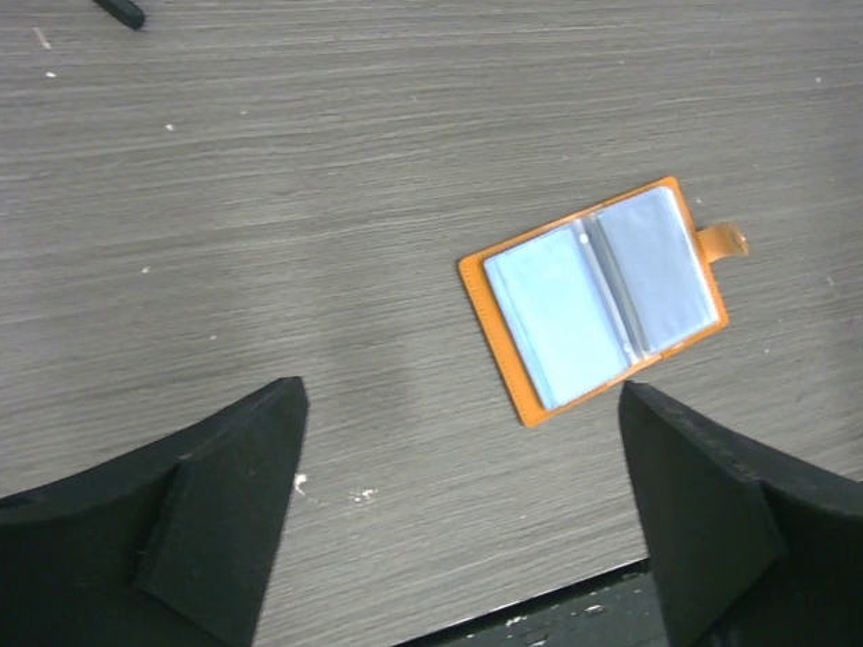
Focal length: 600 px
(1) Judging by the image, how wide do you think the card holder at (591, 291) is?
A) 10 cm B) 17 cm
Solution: A
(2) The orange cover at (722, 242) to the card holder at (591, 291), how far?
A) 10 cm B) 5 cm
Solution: A
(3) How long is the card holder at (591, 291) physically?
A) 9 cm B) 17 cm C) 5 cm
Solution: B
